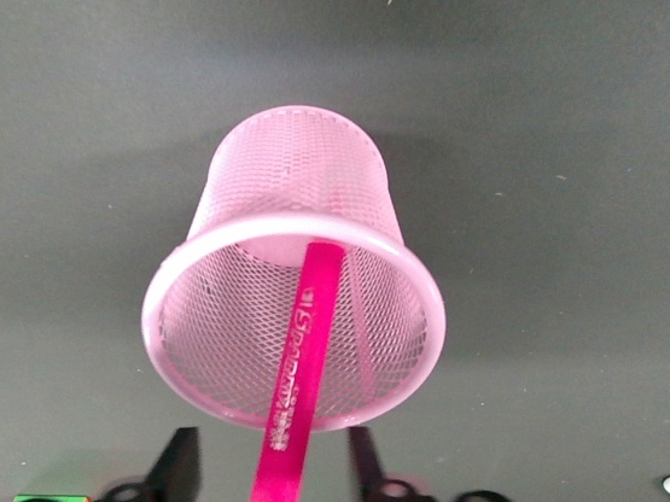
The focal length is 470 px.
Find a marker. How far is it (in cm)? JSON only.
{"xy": [302, 363], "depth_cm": 14.1}
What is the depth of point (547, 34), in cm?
17.5
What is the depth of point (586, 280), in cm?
24.8
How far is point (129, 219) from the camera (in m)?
0.225
